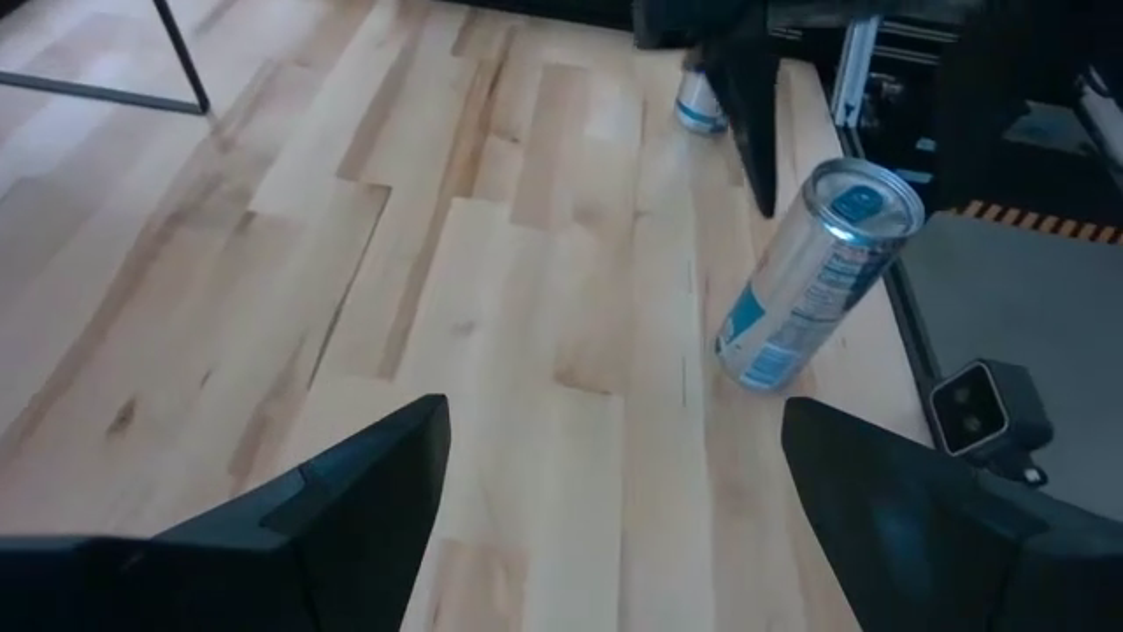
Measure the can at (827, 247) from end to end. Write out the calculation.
Physical size ≈ 13.6 cm
Opposite edges: (727, 370), (889, 171)
Size in the image = √((889 - 727)² + (370 - 171)²) = 257 px
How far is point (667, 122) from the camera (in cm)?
49.9
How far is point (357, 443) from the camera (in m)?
0.083
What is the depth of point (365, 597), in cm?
7.3
